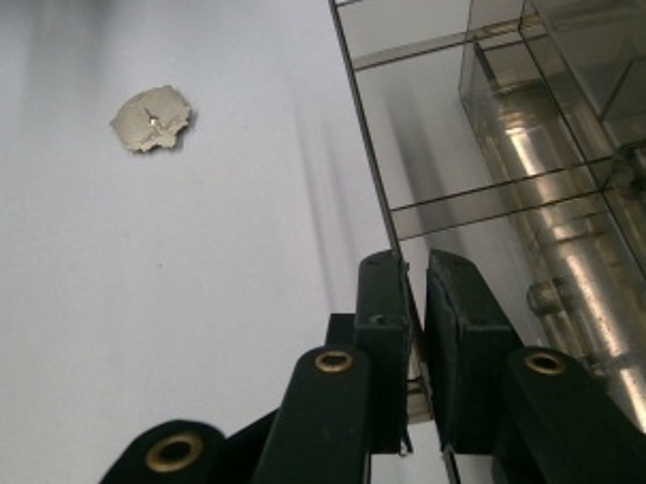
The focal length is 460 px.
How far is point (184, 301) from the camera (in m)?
0.177
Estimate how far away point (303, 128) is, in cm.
20.8
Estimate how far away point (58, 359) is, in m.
0.172
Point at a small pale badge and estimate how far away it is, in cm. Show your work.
Position in the image: (152, 120)
Opposite edges: (126, 148), (181, 93)
Span in the image = √((181 − 126)² + (148 − 93)²) = 78 px
Real span ≈ 3.6 cm
Distance from the camera = focal length × real span ÷ span in the image = 460 × 3.6 ÷ 78 = 21.2 cm
